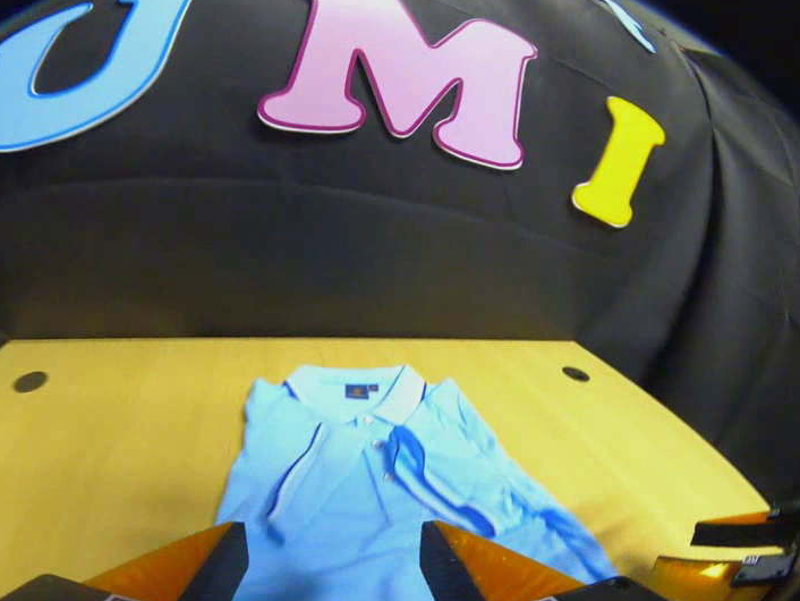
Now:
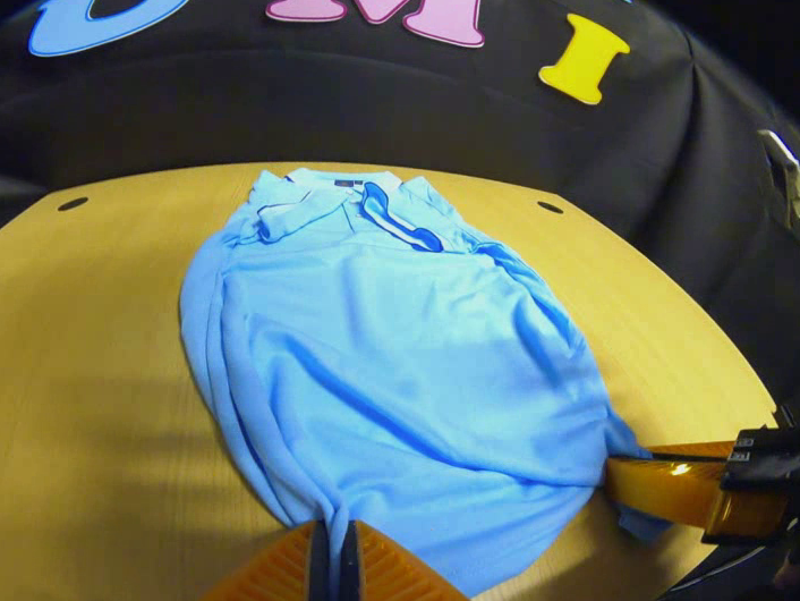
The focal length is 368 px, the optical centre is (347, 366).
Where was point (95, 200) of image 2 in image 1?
[58, 378]
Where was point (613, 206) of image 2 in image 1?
[628, 342]
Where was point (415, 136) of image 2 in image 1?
[433, 301]
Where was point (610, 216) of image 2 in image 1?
[624, 355]
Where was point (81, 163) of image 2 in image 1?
[39, 313]
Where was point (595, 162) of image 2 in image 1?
[617, 299]
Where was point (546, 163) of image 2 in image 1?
[568, 310]
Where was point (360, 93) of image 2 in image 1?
[374, 250]
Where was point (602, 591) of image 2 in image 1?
out of view
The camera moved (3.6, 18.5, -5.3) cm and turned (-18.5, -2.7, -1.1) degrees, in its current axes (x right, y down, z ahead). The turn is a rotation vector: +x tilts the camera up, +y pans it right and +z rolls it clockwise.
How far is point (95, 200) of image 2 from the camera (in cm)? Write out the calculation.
In image 1: (58, 378)
Lens distortion: too large to triangulate
Depth by eye ≈ 41.3 cm
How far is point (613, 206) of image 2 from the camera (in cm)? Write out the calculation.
In image 1: (628, 342)
Lens distortion: too large to triangulate
Depth by eye ≈ 61.3 cm
